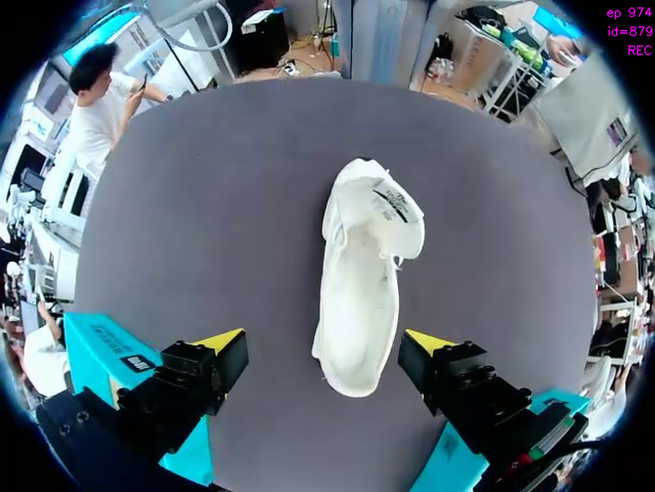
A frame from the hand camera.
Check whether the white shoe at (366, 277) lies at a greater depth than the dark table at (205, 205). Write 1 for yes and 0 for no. 0
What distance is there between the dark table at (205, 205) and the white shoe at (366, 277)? Close to 297 mm.
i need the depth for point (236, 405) Roughly 263 mm.
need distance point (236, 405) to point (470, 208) Straight line: 505 mm.
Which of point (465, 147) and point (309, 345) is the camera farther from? Point (465, 147) is further.
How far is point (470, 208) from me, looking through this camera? About 302 mm.
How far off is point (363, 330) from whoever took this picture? Close to 207 mm.
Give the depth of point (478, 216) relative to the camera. Somewhere near 299 mm.
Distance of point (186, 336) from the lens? About 289 mm.
